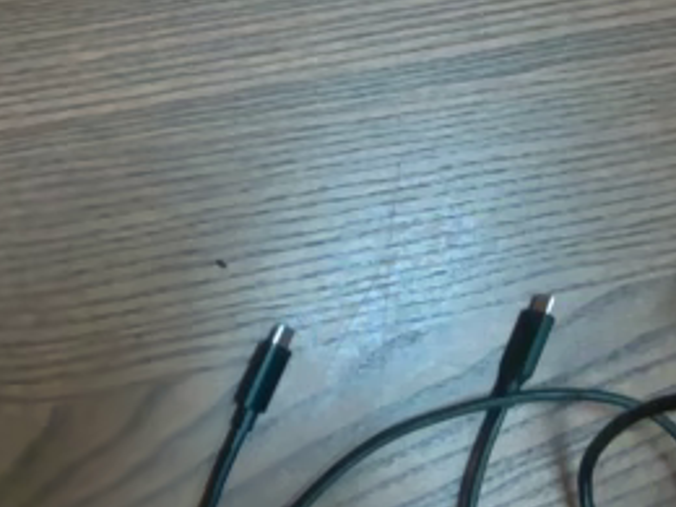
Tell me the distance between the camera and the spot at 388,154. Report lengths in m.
Maybe 0.295 m.
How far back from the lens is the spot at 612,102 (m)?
That's 0.305 m.
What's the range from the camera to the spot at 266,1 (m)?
Depth: 0.298 m.
